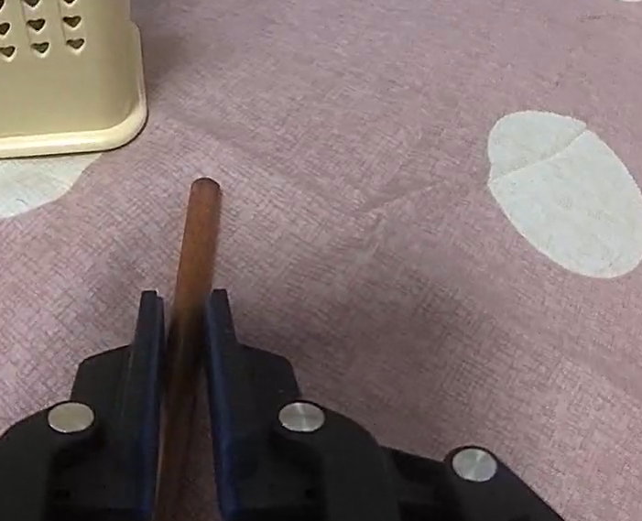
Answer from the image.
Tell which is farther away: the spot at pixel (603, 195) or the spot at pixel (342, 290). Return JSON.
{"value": "spot at pixel (603, 195)"}
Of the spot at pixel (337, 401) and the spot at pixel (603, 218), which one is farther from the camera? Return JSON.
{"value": "spot at pixel (603, 218)"}
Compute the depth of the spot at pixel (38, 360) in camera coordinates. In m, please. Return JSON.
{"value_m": 0.116}
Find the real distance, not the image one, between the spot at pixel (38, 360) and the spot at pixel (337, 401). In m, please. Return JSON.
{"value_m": 0.069}
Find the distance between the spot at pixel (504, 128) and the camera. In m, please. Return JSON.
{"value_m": 0.186}
